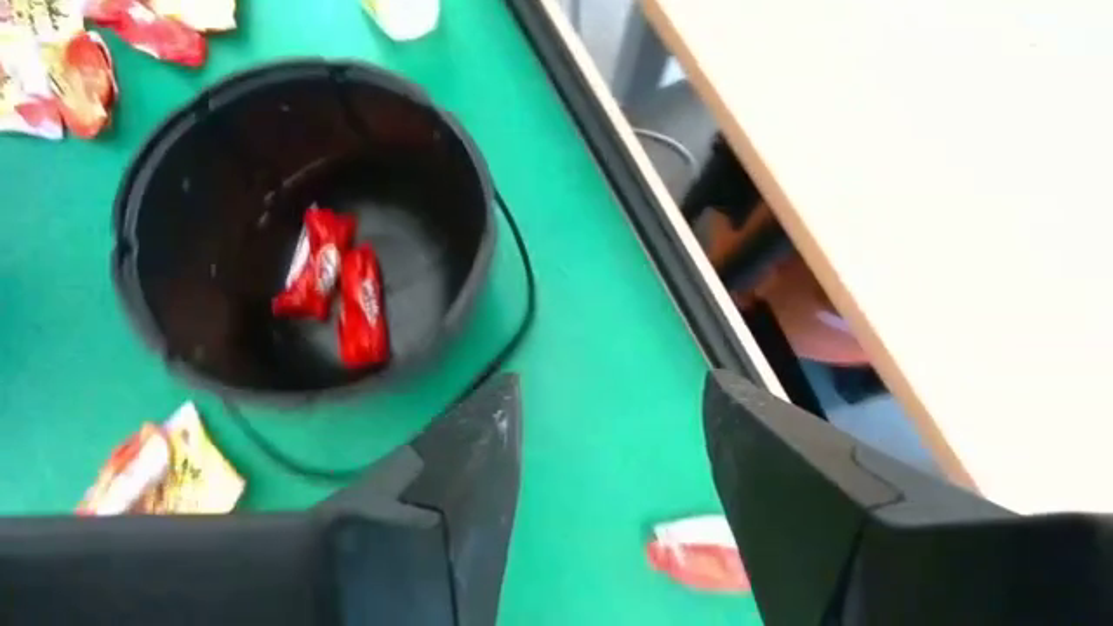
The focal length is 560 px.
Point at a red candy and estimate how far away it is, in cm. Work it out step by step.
Pixel: (696, 555)
Edges: (698, 517), (698, 588)
Size in the image = 588 − 517 = 71 px
Physical size ≈ 4.2 cm
Depth = focal length × physical size ÷ size in the image = 560 × 4.2 ÷ 71 = 33.1 cm
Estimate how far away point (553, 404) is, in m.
0.380
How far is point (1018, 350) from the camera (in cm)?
38.5
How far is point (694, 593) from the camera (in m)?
0.356
